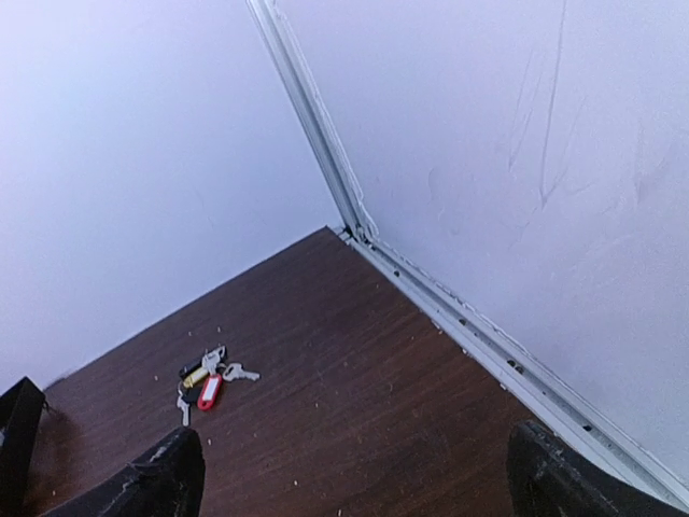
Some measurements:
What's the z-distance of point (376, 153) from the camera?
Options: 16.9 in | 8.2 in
16.9 in
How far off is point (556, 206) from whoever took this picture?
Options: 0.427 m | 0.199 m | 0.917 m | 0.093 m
0.199 m
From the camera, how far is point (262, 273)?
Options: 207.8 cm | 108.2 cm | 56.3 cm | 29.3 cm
56.3 cm
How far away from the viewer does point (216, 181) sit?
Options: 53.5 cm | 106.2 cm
53.5 cm
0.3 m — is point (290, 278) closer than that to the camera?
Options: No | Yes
No
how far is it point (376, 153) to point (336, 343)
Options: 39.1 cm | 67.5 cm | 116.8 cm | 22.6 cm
22.6 cm
